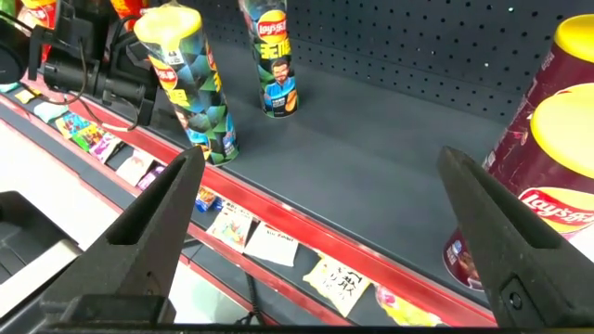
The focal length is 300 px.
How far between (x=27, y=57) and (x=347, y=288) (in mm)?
698

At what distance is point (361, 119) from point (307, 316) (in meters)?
0.81

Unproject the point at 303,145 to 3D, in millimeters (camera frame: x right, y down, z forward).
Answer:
(16, -33, 477)

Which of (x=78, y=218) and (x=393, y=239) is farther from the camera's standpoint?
(x=78, y=218)

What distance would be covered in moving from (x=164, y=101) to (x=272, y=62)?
262 mm

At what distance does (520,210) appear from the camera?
0.09m

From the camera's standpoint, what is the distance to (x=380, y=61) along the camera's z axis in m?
0.53

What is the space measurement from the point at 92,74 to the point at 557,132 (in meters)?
0.49

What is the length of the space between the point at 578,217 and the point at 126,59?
0.50m

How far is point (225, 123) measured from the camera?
424 mm

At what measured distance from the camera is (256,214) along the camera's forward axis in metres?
0.44

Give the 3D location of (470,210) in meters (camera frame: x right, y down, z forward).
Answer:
(0.058, 0.014, 0.100)

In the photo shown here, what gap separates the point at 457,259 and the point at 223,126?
32.2cm

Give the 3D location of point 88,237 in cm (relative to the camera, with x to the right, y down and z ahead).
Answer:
(-95.2, 33.5, 144.5)

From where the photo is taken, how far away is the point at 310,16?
0.55 m

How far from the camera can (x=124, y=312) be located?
0.06 metres

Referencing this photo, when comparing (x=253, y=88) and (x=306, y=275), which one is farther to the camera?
(x=306, y=275)

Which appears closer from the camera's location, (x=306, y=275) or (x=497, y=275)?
(x=497, y=275)

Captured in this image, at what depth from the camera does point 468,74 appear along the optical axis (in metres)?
0.46

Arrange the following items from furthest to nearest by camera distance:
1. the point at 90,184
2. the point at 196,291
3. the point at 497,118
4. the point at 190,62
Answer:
the point at 90,184 → the point at 196,291 → the point at 497,118 → the point at 190,62

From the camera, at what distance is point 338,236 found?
0.37 meters

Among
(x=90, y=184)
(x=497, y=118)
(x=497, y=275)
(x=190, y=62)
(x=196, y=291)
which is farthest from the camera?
(x=90, y=184)

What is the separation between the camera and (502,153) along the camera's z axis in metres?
0.33
